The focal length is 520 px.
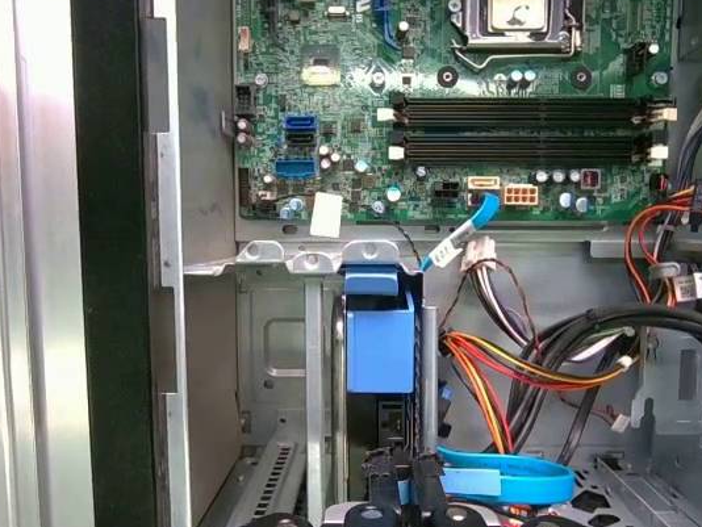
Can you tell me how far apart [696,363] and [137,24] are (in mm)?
282

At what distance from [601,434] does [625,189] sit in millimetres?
151

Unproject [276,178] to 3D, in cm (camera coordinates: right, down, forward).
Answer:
(-4.2, -4.9, 30.1)

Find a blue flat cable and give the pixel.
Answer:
[506,475]

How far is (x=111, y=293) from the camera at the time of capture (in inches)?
5.85

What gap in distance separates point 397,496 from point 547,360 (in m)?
0.151

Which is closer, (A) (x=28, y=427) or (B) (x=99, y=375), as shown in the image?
(B) (x=99, y=375)

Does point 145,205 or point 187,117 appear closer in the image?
point 145,205

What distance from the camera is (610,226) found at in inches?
11.99

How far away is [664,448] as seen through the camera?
29.5 centimetres

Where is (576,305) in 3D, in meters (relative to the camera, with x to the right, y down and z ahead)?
(0.137, 0.026, 0.311)

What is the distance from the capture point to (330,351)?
0.557ft

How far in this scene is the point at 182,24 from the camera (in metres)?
0.232

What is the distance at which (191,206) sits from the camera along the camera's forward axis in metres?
0.242

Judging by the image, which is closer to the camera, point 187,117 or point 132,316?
point 132,316

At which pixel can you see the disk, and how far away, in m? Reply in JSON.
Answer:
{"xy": [377, 339], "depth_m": 0.163}

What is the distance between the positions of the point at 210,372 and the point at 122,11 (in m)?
0.171

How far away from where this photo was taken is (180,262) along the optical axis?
6.08 inches

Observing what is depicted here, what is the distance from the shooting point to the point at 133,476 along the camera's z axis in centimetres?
15.1
